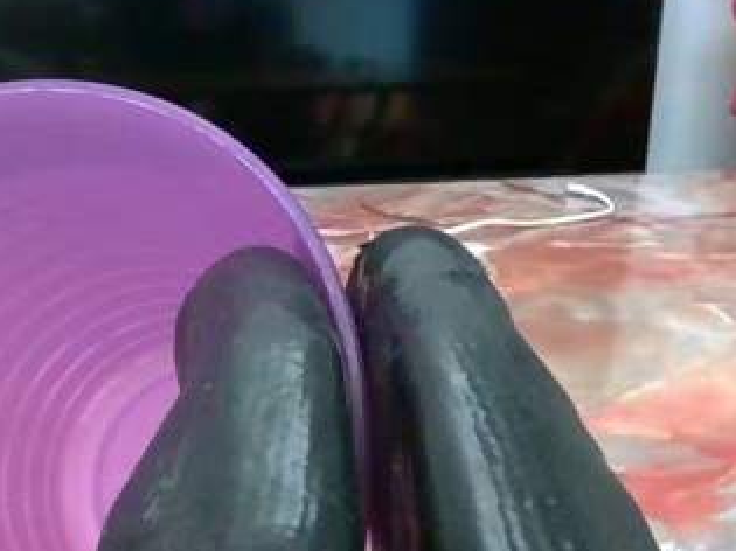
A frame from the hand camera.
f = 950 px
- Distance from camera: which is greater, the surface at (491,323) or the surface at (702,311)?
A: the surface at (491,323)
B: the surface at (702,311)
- B
